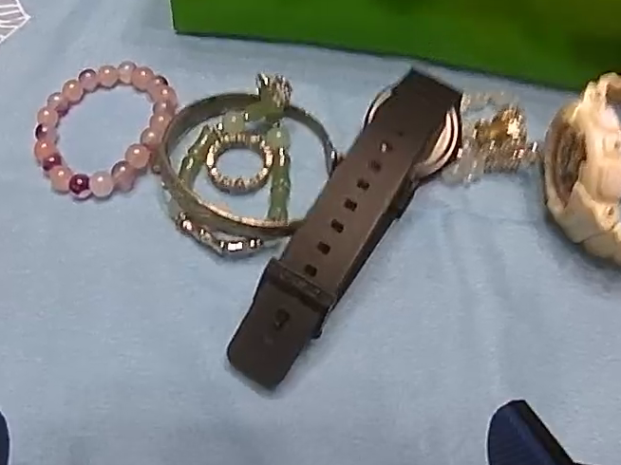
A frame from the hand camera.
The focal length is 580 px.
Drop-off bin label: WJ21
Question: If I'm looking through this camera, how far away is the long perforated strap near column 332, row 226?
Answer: 6.2 in

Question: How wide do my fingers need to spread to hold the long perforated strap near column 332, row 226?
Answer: 0.8 in

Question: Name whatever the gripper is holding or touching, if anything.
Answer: Nothing

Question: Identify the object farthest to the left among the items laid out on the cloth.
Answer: It is a bracelet of pink and dark reddish beads.

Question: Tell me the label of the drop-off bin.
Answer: The drop-off bin is labelled WJ21.

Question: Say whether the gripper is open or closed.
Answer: Open

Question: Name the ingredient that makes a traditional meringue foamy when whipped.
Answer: Egg whites

